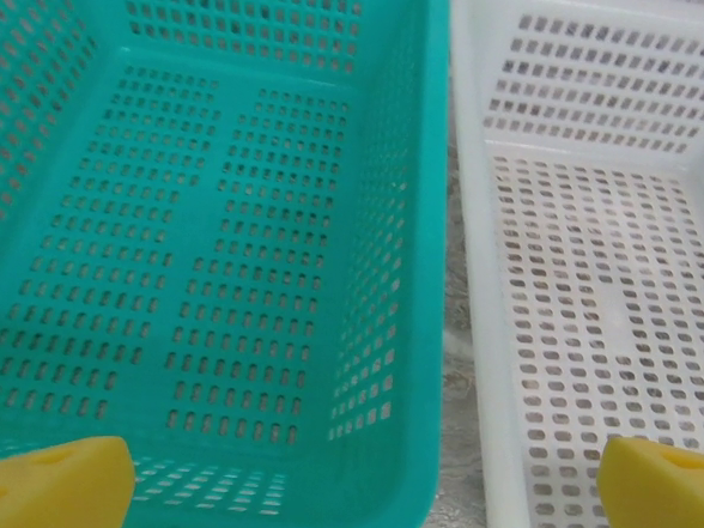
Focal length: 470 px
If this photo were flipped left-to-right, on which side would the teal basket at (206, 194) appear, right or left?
Right.
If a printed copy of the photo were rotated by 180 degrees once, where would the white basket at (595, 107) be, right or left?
Left.
